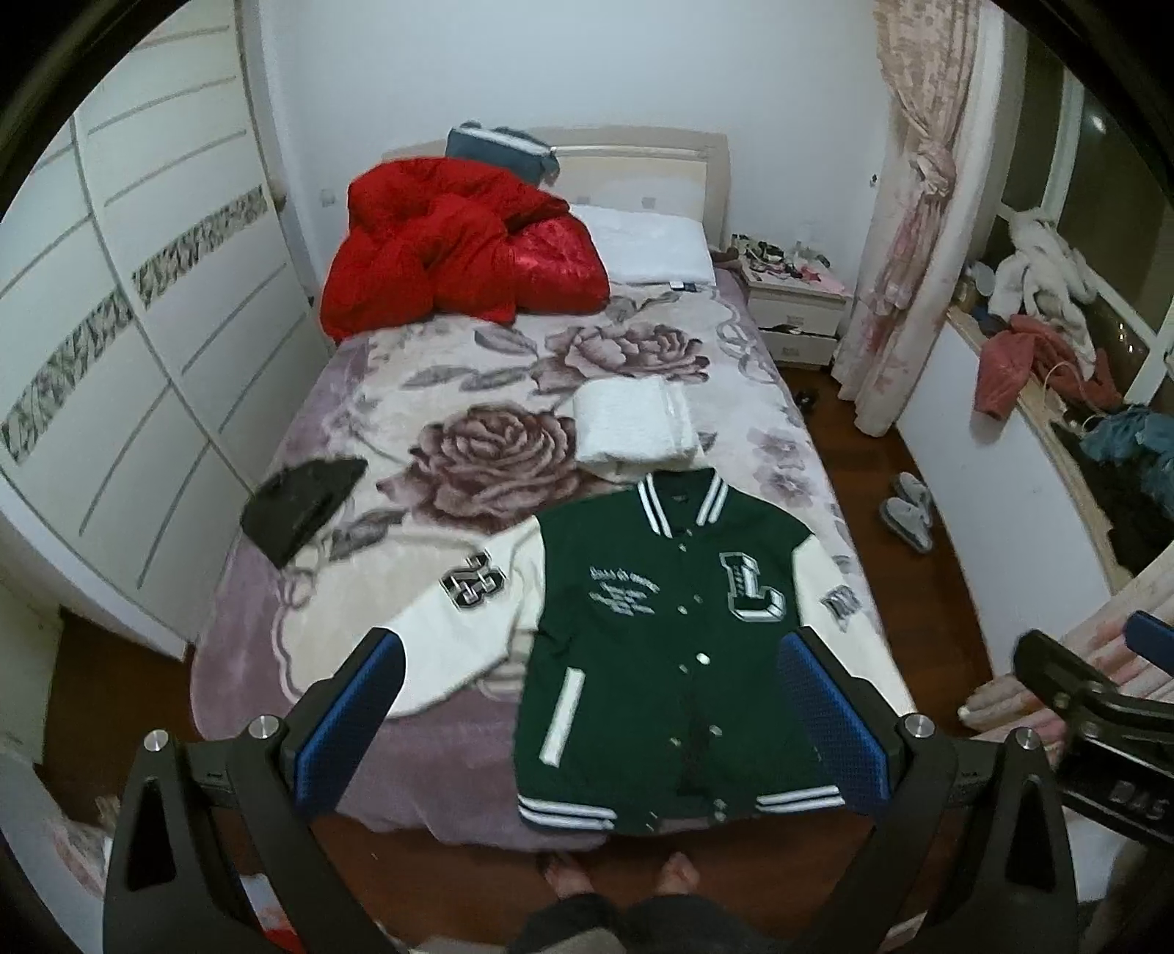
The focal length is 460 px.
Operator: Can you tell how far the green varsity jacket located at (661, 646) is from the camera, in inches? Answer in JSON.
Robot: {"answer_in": 26.3}
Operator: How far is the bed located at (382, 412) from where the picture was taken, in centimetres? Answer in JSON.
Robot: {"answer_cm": 106.9}
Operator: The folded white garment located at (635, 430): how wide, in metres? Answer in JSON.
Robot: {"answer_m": 0.233}
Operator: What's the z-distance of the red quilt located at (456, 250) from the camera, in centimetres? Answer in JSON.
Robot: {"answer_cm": 116.7}
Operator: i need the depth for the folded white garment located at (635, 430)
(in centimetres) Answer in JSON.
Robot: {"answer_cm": 87.4}
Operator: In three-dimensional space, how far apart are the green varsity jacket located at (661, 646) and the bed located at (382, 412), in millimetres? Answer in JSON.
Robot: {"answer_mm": 877}
